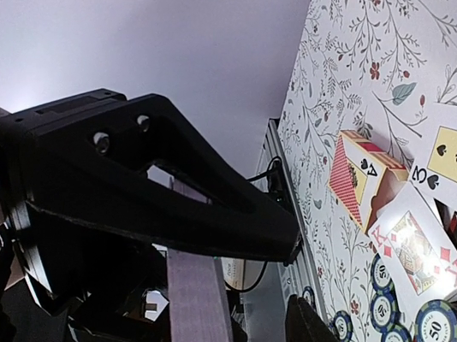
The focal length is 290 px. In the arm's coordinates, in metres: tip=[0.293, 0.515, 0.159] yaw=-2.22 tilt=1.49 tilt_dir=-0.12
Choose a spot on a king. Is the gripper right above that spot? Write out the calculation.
King: at (416, 249)
Spot straight below the gripper: (237, 311)
Offset right in the picture: about -0.052 m (measured parallel to the ground, though from here the point appears right of the landing spot)
Offset up in the picture: about 0.036 m
Picture right, in the arm's axes = (cos(yaw), sin(yaw)) = (cos(-2.22), sin(-2.22)) = (-0.605, -0.797)
Picture up, in the arm's axes = (-sin(yaw), cos(yaw)) = (0.797, -0.605)
Move = offset right * picture right + offset up * picture up = -0.052 * (-0.605, -0.797) + 0.036 * (0.797, -0.605) = (0.060, 0.020) m
Target = tip + move = (0.293, 0.515) + (0.060, 0.020) = (0.353, 0.535) m
Distance to move = sqrt(0.060^2 + 0.020^2) = 0.063 m
Lined up (within 0.02 m)? 0.063 >= 0.02, so no
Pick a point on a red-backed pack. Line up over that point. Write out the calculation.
Red-backed pack: at (360, 181)
Spot straight below the gripper: (237, 311)
Offset right in the picture: about -0.081 m (measured parallel to the ground, though from here the point appears right of the landing spot)
Offset up in the picture: about 0.109 m
Picture right, in the arm's axes = (cos(yaw), sin(yaw)) = (cos(-2.22), sin(-2.22)) = (-0.605, -0.797)
Picture up, in the arm's axes = (-sin(yaw), cos(yaw)) = (0.797, -0.605)
Move = offset right * picture right + offset up * picture up = -0.081 * (-0.605, -0.797) + 0.109 * (0.797, -0.605) = (0.136, -0.001) m
Target = tip + move = (0.293, 0.515) + (0.136, -0.001) = (0.429, 0.514) m
Distance to move = sqrt(0.136^2 + (-0.001)^2) = 0.136 m
Lined up to begin with (within 0.02 m)? 0.136 >= 0.02, so no
